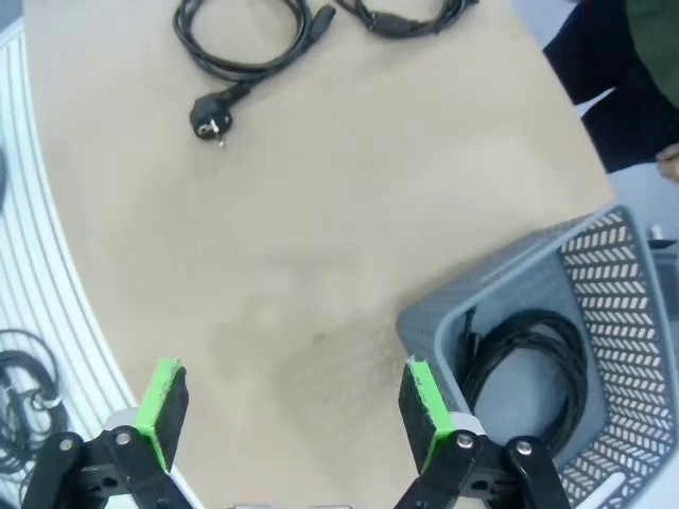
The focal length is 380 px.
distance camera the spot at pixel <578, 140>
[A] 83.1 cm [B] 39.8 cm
B

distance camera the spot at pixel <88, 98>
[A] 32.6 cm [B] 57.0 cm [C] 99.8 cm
A

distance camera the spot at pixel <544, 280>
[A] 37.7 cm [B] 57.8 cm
A

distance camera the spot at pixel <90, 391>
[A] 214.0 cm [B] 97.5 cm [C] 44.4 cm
C

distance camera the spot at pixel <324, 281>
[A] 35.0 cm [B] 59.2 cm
A

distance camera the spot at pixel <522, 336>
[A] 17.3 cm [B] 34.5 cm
B

